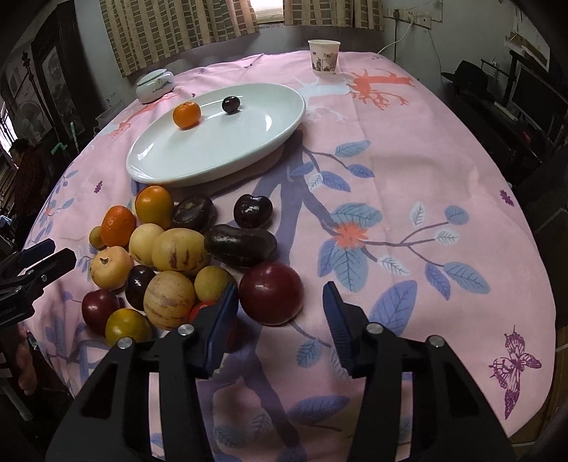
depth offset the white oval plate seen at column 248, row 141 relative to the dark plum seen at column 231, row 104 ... -3.9 centimeters.
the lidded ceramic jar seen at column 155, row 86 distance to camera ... 46.7 centimeters.
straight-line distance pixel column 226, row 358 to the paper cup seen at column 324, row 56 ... 53.3 centimeters.
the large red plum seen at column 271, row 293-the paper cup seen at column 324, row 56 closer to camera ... The large red plum.
